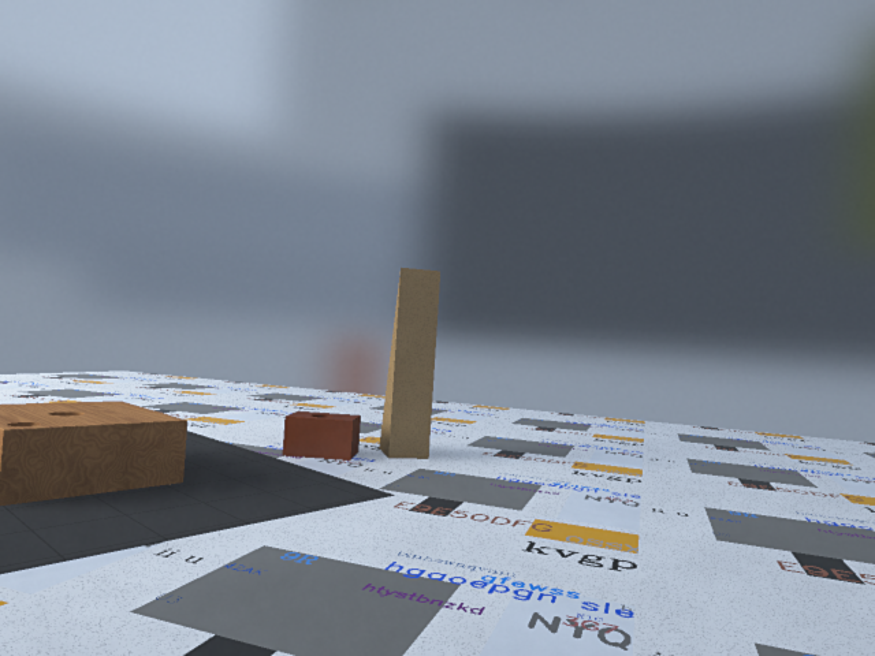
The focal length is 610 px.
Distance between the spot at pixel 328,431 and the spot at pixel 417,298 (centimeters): 16.7
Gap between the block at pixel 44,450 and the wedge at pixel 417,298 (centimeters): 21.8
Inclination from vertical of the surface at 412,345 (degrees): 0
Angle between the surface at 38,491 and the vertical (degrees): 0
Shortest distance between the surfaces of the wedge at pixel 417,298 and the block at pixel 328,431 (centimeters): 2.7
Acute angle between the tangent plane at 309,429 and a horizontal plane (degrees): 90
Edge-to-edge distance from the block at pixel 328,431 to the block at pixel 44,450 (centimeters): 13.0
